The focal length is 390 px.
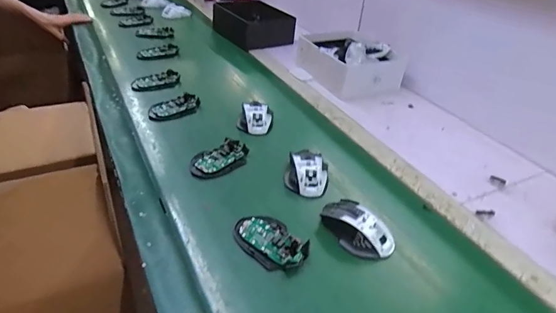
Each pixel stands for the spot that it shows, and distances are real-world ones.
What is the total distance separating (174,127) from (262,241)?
37.6cm

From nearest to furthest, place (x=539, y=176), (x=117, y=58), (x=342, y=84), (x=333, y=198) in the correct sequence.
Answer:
1. (x=333, y=198)
2. (x=539, y=176)
3. (x=342, y=84)
4. (x=117, y=58)

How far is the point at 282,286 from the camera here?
52.2 cm

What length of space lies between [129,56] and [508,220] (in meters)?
0.98

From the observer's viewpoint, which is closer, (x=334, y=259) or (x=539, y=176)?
(x=334, y=259)

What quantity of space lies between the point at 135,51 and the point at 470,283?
3.293 ft

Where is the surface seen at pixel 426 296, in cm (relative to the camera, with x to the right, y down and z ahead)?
(20.9, 19.9, 55.2)

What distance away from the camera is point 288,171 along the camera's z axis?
68.3 cm

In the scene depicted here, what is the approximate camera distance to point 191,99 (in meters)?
0.87

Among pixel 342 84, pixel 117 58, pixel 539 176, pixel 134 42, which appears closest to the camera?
pixel 539 176

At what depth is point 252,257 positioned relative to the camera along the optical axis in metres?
0.53

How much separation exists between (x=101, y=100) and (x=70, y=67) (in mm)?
763

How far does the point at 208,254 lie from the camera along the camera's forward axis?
53.9 cm

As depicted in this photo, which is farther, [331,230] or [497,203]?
[497,203]

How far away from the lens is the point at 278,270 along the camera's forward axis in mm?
520

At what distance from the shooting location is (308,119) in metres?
0.85

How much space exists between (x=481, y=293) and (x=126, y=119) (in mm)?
704

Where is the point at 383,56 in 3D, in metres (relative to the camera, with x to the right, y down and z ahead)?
(0.275, -0.260, 1.019)

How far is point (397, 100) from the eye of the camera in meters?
0.96

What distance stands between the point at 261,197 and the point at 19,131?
0.67m

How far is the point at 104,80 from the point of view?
925 millimetres

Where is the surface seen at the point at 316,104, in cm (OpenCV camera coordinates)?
(9.1, -12.4, 93.2)

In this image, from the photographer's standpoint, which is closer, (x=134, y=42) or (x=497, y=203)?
(x=497, y=203)
